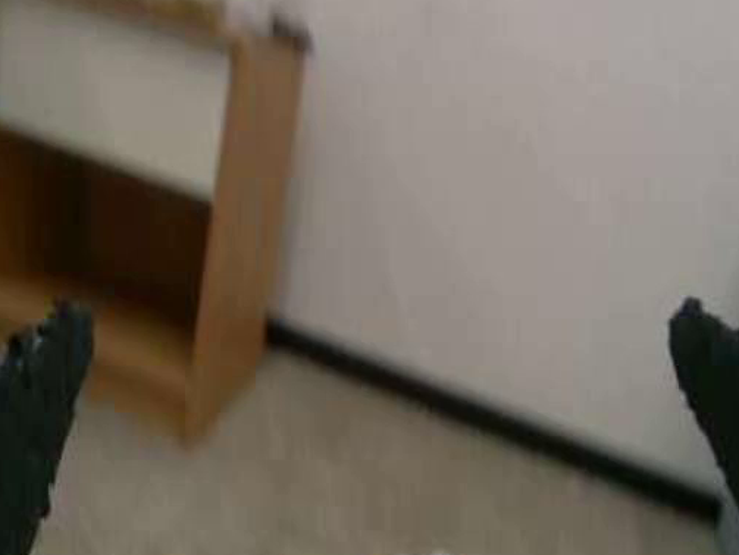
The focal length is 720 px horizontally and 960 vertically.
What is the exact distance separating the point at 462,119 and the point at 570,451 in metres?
0.476

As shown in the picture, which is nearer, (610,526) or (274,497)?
(274,497)

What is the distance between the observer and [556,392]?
1262 mm

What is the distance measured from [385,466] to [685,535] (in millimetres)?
516

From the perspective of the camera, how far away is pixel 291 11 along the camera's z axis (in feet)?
4.188

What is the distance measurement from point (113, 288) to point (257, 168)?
0.340 m

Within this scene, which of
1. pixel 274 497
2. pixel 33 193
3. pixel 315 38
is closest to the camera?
pixel 274 497

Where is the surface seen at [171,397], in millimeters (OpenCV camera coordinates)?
(-288, 129, 1006)

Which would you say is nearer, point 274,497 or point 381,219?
point 274,497

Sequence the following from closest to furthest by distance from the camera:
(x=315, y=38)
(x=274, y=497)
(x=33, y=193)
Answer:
(x=274, y=497) < (x=33, y=193) < (x=315, y=38)

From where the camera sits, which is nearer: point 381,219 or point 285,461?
point 285,461

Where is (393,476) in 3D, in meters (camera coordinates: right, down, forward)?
(0.033, 0.231, 1.095)

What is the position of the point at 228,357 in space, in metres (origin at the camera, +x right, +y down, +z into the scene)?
(-0.222, 0.093, 1.093)

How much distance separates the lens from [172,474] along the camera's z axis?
3.070 ft

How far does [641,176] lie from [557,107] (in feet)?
0.522

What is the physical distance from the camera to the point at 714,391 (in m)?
0.115

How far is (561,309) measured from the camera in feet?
4.078

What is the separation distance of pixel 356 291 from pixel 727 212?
0.618 meters

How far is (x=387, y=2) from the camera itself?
1.245 metres

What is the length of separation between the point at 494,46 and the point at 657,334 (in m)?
0.452

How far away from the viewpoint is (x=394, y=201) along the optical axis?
127.8 cm

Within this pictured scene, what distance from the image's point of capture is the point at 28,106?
94.4 centimetres

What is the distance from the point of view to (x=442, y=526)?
1.019 meters
